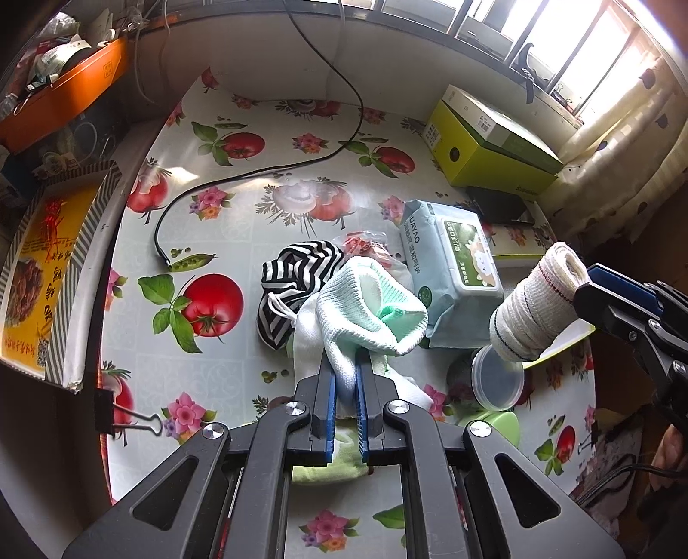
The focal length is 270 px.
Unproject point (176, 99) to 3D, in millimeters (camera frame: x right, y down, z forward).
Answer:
(-295, -335, 309)

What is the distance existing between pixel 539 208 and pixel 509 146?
0.248 meters

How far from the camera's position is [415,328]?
12.5cm

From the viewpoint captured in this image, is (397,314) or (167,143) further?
(167,143)

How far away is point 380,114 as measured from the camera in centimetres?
44.2

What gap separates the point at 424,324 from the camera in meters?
0.128

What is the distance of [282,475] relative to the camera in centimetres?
5.4

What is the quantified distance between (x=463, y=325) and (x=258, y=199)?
0.916 feet

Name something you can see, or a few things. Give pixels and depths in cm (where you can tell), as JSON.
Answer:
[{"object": "black-and-white striped cloth", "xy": [297, 275], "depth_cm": 22.6}, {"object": "black cable", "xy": [258, 172]}]

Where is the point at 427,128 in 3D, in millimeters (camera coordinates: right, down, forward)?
(165, -311, 427)

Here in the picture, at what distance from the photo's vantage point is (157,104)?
29.8 cm

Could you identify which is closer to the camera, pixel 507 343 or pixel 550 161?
pixel 507 343

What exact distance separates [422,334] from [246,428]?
9.0 cm

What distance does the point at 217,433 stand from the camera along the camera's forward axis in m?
0.065

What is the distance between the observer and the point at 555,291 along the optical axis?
10.9 centimetres

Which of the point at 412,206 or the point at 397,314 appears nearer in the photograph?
the point at 397,314

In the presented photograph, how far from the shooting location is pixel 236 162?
323 millimetres

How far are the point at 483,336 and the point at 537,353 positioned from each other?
0.134 meters
